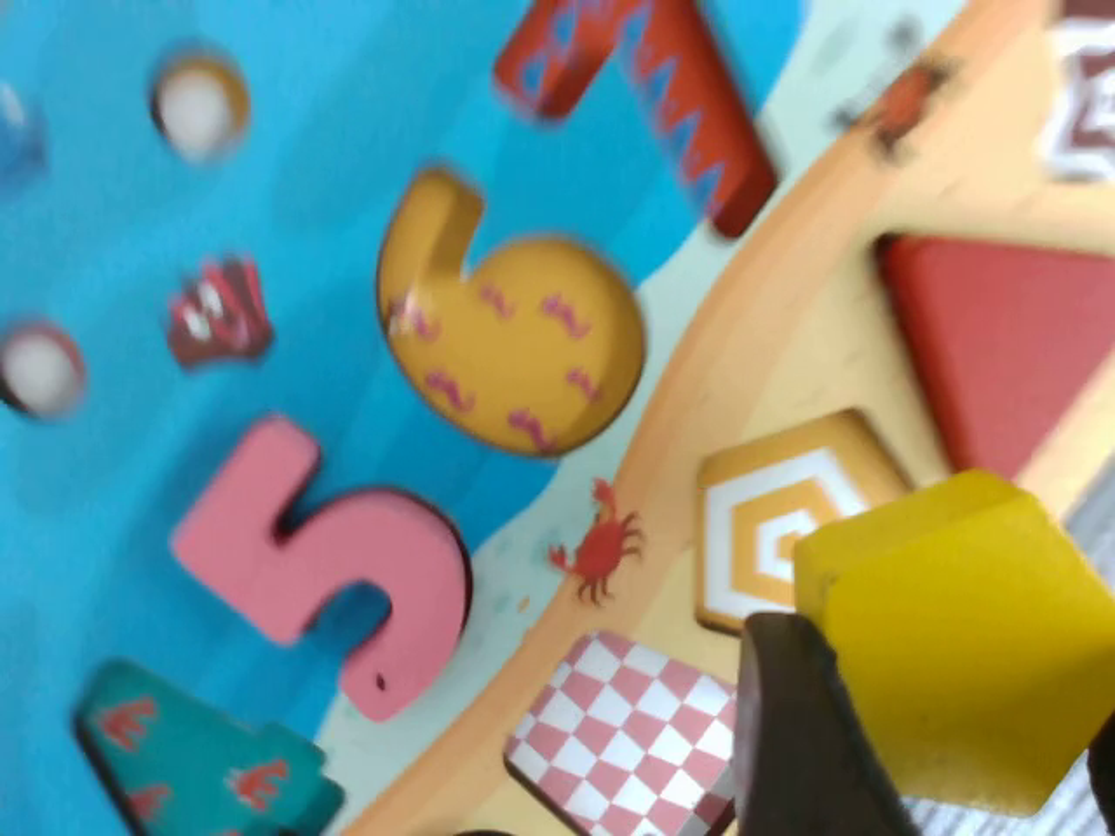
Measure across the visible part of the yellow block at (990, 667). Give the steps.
Actual size ≈ 3.5 cm
Edges: (898, 500), (1055, 785)
Apparent size = √((1055 - 898)² + (785 - 500)²) = 325 px
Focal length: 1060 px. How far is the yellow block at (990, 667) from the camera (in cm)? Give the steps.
Distance from the camera = focal length · actual size / apparent size = 1060 · 3.5 / 325 = 11.4 cm
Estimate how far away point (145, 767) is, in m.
0.16
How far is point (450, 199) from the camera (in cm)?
14.9
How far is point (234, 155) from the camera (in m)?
0.14
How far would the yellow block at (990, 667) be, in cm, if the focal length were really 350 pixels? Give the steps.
Distance from the camera = focal length · actual size / apparent size = 350 · 3.5 / 325 = 3.8 cm
